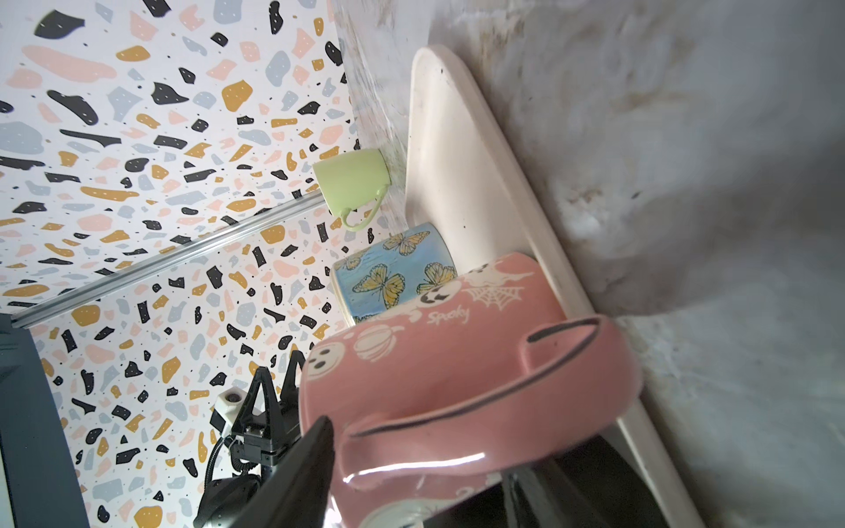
If an editor dragged the two together until they overlapped, respecting occlusion by depth, which of the blue butterfly mug at pixel <383, 276> or the green mug at pixel <353, 178> would stay fully visible?
the blue butterfly mug
If a depth cutoff kept only the closer of the blue butterfly mug at pixel <383, 276> and the green mug at pixel <353, 178>, would the blue butterfly mug at pixel <383, 276> be kept?
yes
